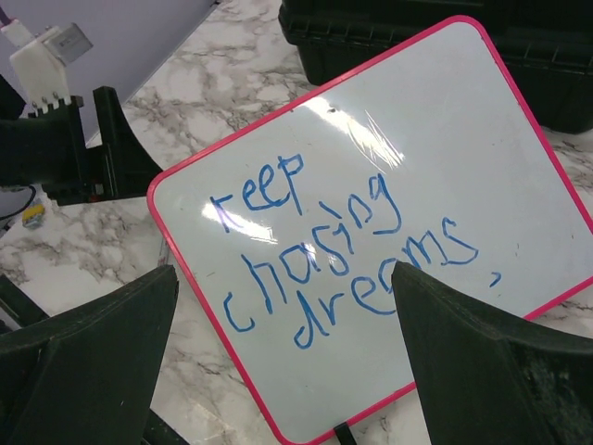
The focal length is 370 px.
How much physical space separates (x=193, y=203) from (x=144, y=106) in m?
0.42

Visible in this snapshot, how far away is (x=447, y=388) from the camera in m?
0.10

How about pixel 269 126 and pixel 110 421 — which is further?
pixel 269 126

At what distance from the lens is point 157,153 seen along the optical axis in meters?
0.58

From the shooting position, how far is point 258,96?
1.941ft

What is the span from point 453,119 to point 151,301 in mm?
310

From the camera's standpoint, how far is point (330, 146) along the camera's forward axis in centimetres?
32.8

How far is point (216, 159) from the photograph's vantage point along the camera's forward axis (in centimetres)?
32.5

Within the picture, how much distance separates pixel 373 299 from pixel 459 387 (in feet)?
0.77

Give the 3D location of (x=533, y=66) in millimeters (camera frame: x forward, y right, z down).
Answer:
(365, 238, -161)

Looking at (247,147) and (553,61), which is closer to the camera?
(247,147)

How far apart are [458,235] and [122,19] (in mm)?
688

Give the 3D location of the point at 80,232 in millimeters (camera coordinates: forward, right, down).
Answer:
(542, -329, 12)

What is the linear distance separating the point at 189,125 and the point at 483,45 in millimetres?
438

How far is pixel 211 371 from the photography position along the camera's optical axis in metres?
0.40

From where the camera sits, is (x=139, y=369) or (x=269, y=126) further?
(x=269, y=126)

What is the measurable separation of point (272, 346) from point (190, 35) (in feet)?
2.16

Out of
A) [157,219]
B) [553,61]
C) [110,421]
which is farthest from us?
[553,61]

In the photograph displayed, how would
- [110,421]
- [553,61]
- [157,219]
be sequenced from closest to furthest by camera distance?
[110,421] → [157,219] → [553,61]

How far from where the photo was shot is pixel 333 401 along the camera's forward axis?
322 millimetres

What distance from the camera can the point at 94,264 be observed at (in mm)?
508

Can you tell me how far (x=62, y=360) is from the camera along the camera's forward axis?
0.08m

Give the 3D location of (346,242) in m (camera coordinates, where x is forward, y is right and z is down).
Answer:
(0.327, 0.042, 0.016)
